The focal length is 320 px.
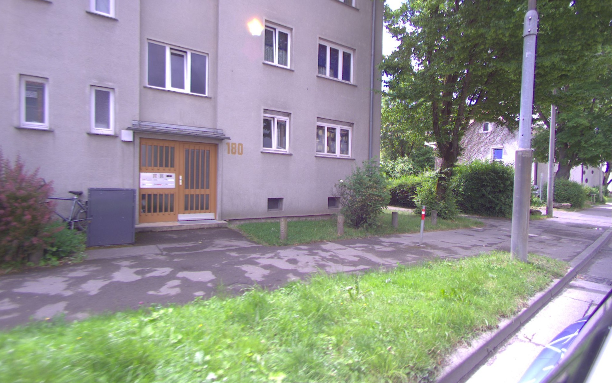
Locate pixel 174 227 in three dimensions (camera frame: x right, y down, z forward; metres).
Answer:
(-3.13, 0.95, 7.80)

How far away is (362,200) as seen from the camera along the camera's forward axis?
8.35 meters

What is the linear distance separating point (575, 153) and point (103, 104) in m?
30.7

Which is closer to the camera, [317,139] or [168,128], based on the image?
[168,128]

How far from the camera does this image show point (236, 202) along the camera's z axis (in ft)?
30.0

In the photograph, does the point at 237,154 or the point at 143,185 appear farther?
the point at 237,154

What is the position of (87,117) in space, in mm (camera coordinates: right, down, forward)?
(-4810, -1507, 7106)

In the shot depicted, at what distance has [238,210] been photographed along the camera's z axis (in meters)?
9.16

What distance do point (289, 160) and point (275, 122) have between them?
81.6 inches

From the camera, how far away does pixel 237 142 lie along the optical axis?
9091 mm

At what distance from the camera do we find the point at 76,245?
18.2 ft

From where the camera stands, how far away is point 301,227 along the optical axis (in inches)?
318

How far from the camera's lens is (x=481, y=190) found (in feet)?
49.1

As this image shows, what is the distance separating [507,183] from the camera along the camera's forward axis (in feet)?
47.7

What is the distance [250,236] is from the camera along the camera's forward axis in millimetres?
7235

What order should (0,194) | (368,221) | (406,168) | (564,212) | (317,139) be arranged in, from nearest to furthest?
(0,194), (368,221), (317,139), (564,212), (406,168)

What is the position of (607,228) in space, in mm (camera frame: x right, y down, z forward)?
(11199, 1413, 11604)

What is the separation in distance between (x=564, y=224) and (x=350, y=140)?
8648mm

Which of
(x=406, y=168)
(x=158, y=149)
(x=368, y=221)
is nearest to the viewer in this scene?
(x=368, y=221)

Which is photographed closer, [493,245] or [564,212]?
[493,245]

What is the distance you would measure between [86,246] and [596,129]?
30116 millimetres

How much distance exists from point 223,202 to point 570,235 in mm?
10375

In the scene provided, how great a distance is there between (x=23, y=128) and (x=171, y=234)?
3573 mm
